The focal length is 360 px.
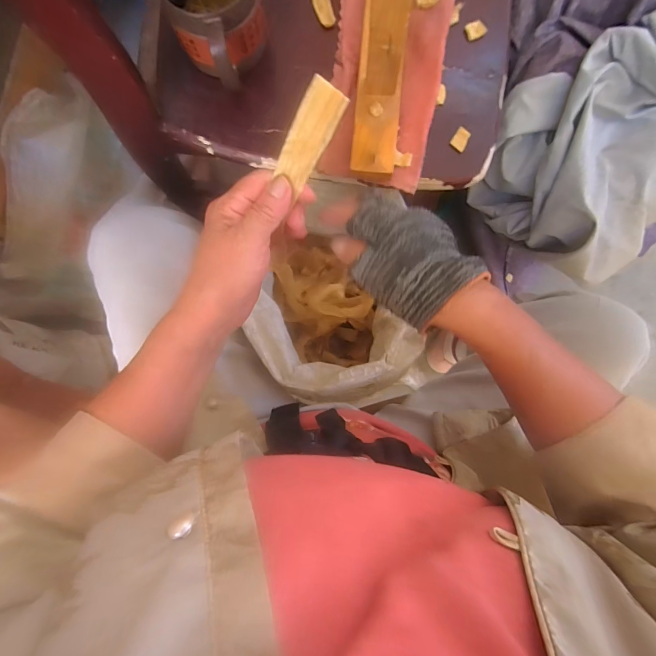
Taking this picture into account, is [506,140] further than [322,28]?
Yes

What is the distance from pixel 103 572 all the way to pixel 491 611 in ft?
0.532

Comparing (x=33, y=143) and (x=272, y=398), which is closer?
(x=272, y=398)

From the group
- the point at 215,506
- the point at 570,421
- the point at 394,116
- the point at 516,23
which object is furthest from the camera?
the point at 516,23

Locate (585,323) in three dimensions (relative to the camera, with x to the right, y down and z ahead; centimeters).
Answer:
(27.9, -0.5, 39.2)

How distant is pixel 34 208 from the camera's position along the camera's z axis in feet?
2.072

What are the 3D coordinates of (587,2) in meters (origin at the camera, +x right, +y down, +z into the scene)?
(0.354, -0.445, 0.494)

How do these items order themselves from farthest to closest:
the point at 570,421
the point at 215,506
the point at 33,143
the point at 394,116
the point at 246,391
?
1. the point at 33,143
2. the point at 246,391
3. the point at 394,116
4. the point at 570,421
5. the point at 215,506

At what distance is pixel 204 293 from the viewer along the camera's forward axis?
0.818 feet

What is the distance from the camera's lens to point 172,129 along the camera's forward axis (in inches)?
16.10

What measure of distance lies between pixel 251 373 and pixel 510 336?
30.4 centimetres

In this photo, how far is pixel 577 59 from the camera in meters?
0.477

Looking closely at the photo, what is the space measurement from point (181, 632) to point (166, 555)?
2.9cm

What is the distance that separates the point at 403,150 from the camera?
1.299 ft

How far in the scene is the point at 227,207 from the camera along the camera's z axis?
25.6 centimetres

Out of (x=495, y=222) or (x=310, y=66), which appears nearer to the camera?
(x=310, y=66)

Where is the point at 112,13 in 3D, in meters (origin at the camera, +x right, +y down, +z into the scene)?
(-0.467, -0.683, 0.785)

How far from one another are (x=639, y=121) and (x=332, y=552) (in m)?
0.657

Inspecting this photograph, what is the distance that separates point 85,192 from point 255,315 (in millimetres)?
488

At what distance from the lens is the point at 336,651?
0.444 feet

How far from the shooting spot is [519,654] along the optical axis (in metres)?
0.142

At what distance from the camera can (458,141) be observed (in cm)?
40.0

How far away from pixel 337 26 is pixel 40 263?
64.9 cm
